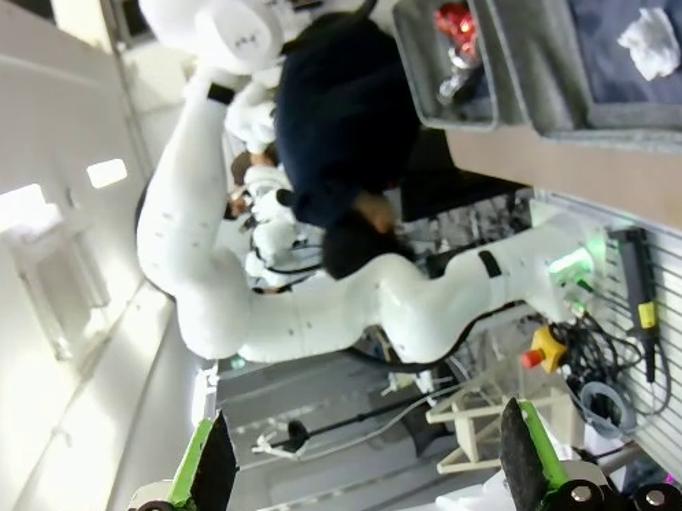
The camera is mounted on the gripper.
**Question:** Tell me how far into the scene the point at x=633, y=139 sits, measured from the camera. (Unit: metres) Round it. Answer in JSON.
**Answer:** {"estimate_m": 0.37}

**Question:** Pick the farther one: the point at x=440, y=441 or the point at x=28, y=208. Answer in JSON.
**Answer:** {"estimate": "point at x=440, y=441"}

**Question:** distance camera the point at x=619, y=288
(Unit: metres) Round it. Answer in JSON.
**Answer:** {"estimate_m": 0.75}

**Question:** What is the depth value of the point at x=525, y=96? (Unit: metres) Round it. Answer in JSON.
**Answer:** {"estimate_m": 0.51}

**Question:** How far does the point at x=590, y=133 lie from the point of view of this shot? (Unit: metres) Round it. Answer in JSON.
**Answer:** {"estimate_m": 0.43}

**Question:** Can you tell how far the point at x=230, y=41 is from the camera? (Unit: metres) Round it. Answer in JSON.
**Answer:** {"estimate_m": 0.54}

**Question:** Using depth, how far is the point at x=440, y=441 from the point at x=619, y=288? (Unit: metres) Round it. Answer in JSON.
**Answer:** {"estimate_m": 3.34}

